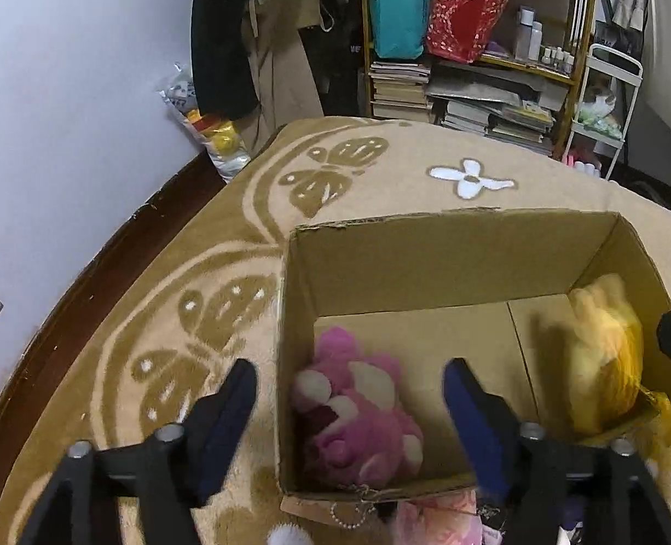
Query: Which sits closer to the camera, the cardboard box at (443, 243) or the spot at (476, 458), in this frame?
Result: The spot at (476, 458), it seems.
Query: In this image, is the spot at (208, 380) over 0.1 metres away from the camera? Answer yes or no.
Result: Yes
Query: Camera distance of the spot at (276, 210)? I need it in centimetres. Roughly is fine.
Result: It's roughly 40 centimetres from the lens.
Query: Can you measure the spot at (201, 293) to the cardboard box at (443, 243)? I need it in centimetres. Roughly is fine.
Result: Best guess: 24 centimetres.
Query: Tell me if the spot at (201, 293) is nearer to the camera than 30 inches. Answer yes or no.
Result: Yes
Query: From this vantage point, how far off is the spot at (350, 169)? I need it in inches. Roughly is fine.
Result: Its depth is about 17 inches.
